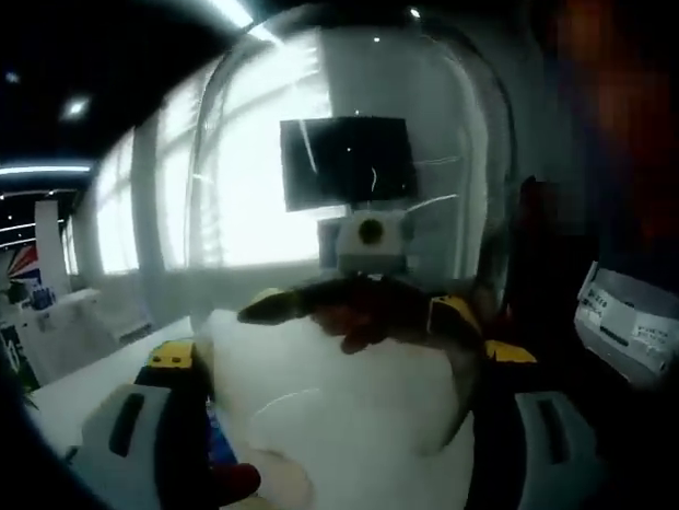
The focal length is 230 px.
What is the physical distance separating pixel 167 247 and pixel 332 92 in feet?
6.016

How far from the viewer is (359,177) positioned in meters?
0.937

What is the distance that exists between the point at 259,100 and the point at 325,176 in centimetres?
95.9

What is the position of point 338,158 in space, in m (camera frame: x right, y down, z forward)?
(-0.005, -0.398, 0.897)

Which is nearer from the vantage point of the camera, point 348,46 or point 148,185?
point 348,46

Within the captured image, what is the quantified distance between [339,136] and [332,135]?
2.9 centimetres

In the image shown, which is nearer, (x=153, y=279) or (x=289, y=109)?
(x=289, y=109)

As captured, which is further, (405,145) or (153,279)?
(153,279)

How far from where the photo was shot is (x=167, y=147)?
153.0 cm

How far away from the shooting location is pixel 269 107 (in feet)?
4.106

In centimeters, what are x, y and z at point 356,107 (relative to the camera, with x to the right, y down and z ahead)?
(9.7, -83.6, 112.7)

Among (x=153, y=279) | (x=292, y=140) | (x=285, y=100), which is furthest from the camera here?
(x=153, y=279)

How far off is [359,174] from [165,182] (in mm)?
1824

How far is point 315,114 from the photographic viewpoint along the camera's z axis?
1194 mm

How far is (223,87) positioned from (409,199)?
1654 mm

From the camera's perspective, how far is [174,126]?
4.839 ft

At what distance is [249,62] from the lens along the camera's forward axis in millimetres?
1217

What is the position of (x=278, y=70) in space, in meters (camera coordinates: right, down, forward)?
(-0.435, -1.274, 1.191)

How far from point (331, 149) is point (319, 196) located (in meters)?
0.207

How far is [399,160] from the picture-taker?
3.226 feet

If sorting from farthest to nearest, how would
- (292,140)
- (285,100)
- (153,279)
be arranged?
1. (153,279)
2. (285,100)
3. (292,140)

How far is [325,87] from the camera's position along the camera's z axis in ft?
3.768

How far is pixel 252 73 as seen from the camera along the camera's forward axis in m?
1.232
